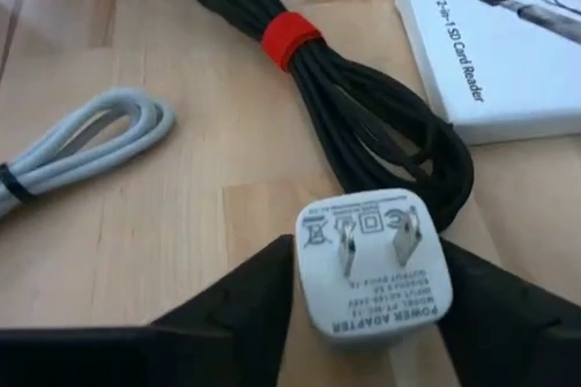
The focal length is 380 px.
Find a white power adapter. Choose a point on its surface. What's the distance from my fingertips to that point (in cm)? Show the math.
Where the fingertips would meet: pixel (361, 251), depth ~ 11.0 cm
White power adapter: pixel (375, 282), depth ~ 8.1 cm
Ahead = object depth - fingertip depth = 8.1 - 11.0 = -2.9 cm
Right of the fingertips ~ 0.1 cm
Down from the fingertips ~ 0.2 cm
Distance = sqrt(ahead**2 + right**2 + down**2) = sqrt((-2.9)**2 + 0.1**2 + 0.2**2) = 2.9 cm
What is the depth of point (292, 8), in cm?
17.5
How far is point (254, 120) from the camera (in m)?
0.145
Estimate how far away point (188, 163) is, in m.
0.136
